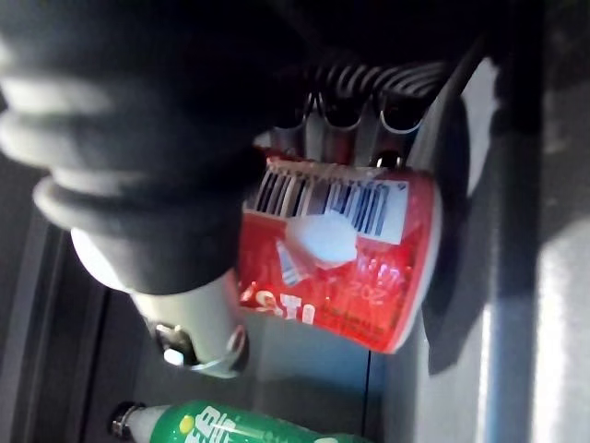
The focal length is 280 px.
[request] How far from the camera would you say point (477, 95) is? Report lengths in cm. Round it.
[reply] The camera is 9 cm from point (477, 95).
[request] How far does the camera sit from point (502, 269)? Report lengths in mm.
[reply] Somewhere near 71 mm.
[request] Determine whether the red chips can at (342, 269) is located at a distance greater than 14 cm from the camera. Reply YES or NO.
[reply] NO
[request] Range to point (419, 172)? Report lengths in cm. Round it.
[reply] Around 9 cm.
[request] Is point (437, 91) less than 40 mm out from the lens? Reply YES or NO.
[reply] NO
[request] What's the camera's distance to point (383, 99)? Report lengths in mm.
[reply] 89 mm or so.
